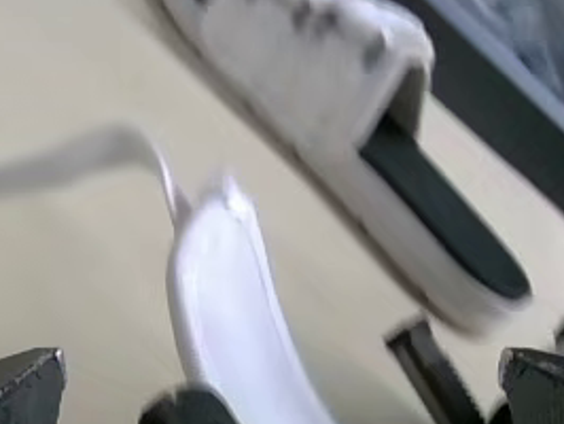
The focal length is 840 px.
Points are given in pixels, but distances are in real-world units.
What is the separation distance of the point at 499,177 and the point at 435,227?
288 millimetres

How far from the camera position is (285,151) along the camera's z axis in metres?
0.43

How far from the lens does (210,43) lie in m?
0.43

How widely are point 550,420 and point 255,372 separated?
79mm

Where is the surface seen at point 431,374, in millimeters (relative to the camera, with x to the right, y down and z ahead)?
(43, 47, 243)

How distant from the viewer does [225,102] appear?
419 mm

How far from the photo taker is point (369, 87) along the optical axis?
1.346 feet

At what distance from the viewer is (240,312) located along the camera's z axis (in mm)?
167

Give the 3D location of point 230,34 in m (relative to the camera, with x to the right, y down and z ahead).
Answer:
(-0.026, -0.086, 0.425)

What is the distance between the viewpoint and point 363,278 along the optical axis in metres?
0.38

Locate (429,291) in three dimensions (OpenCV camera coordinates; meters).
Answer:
(0.070, 0.039, 0.409)

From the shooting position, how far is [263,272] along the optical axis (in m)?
0.18

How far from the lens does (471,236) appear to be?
1.412 feet

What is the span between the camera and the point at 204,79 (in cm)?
42.2

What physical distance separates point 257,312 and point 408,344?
0.09m
